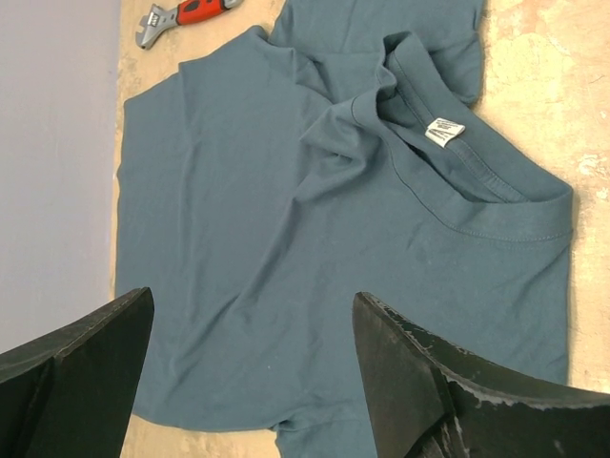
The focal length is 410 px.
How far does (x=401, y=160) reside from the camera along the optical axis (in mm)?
333

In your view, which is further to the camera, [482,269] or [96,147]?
[96,147]

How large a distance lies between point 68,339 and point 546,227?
0.279 metres

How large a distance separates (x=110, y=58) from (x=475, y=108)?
64.6 cm

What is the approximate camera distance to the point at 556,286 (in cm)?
27.4

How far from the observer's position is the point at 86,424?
9.0 centimetres

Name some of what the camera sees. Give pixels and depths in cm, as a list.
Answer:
- shirt (262, 239): 43.7 cm

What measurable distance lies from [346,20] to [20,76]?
0.508m

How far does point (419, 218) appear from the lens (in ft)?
1.102

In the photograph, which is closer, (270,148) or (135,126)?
(270,148)

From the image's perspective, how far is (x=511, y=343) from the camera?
287 mm

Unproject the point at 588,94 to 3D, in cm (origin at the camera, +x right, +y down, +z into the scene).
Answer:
(18.2, -8.6, 27.8)

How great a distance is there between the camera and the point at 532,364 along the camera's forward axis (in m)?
0.277

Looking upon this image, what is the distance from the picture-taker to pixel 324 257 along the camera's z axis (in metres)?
0.388

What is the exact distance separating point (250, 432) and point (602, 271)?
349mm

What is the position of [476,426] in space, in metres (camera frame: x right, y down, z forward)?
(0.025, 0.029, 0.063)

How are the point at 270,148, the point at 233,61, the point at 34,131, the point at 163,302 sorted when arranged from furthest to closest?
the point at 34,131 > the point at 163,302 > the point at 233,61 > the point at 270,148

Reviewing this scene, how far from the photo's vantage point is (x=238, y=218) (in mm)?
466
